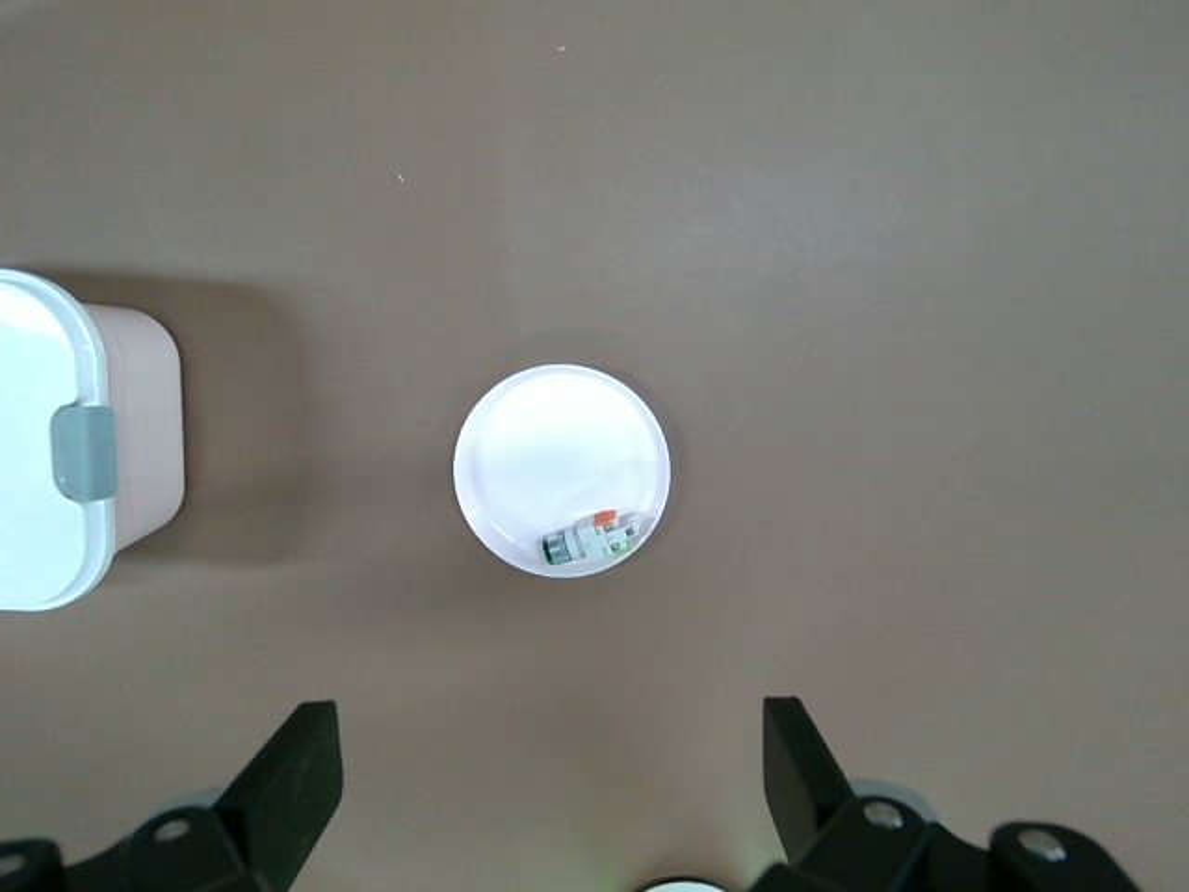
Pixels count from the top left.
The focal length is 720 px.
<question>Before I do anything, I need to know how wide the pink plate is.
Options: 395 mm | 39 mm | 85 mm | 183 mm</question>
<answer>183 mm</answer>
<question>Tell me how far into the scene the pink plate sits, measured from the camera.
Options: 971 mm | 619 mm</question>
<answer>619 mm</answer>
